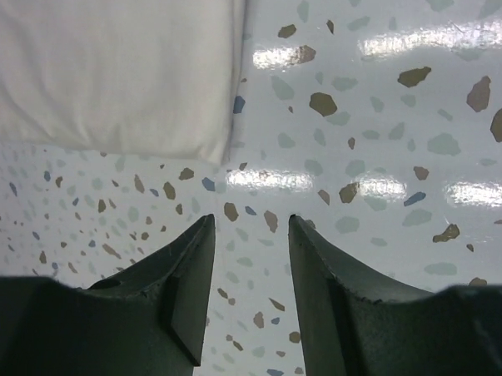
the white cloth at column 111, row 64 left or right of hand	Left.
